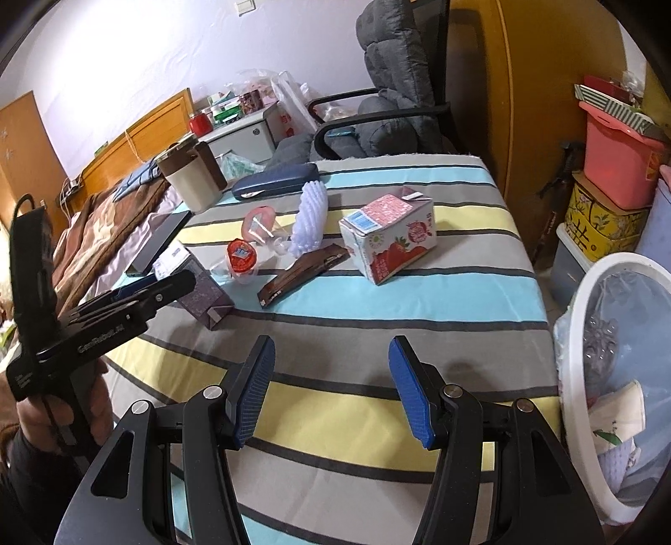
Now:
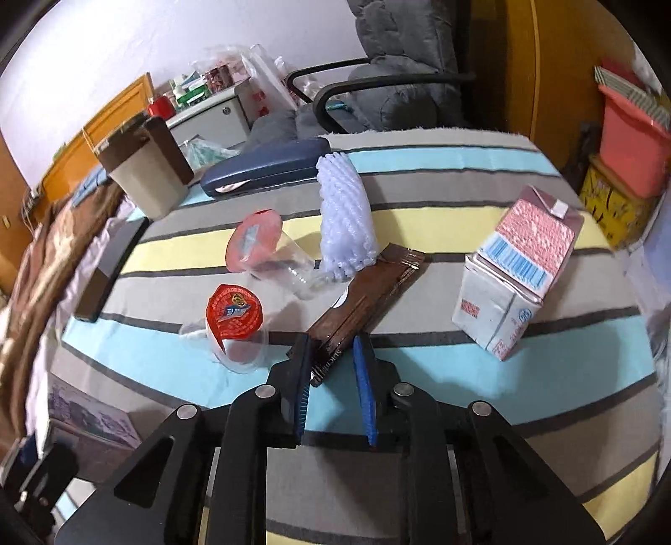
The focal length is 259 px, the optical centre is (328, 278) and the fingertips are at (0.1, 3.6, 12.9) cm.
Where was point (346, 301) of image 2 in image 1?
[292, 267]
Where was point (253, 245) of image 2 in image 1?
[257, 225]
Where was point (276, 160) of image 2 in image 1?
[282, 178]
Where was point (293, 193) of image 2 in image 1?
[290, 200]
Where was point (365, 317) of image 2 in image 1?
[300, 275]
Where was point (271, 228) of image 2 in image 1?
[268, 217]
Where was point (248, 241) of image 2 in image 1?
[254, 222]
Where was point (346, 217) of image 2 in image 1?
[306, 221]
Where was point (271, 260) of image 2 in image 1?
[266, 235]
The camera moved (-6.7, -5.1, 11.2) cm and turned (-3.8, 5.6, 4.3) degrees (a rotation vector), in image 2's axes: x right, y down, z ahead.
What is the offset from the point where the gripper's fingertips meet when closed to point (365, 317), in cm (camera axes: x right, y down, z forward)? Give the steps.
Match in image 1: (300, 275)
Lens distortion: small
Without the rotation = (300, 275) rotated by (3.8, -5.6, -4.3) degrees = (273, 261)
Disparity in x = 273 - 365 = -92 px
Pixels from centre = 273 - 328 = -55 px
Depth = (focal length × move right - pixels from centre × move ahead) / disparity = (259 × (-6.7) - (-55) × 11.2) / (-92) = (-1735.3 - (-616)) / (-92) = -1119.3 / (-92) = 12.2 cm
Right of the camera = (x - centre x) × depth / focal length = (365 - 328) × 12.2 / 259 = 1.7 cm
Down from the camera = (y - centre y) × depth / focal length = (317 - 278) × 12.2 / 259 = 1.8 cm
Offset = (right, down, depth) - fingertips = (1.7, 1.8, 12.2) - (0.1, 3.6, 12.9) = (1.6, -1.8, -0.7) cm
If I closed now, would that point be between the fingertips? no
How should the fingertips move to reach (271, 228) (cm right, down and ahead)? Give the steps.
Match in image 1: (268, 217)
Lens distortion: too large to triangulate
Depth ≈ 16.1 cm
Right of the camera ≈ -3.7 cm
Down from the camera ≈ -3.2 cm
Offset = (right, down, depth) - fingertips = (-3.7, -3.2, 16.1) - (0.1, 3.6, 12.9) = (-3.8, -6.8, 3.2) cm
If I closed now, would that point be between the fingertips? no
